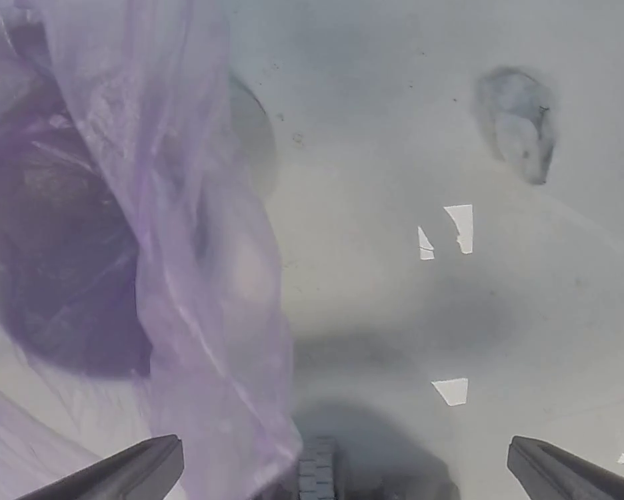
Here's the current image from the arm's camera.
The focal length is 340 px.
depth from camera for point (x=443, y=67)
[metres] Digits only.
0.323
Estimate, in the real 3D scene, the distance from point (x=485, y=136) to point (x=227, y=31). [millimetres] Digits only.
294
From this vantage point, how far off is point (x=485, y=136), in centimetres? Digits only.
34.3
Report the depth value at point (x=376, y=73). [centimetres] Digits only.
33.4
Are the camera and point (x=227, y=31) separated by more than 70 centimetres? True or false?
false
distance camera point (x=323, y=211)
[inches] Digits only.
15.7
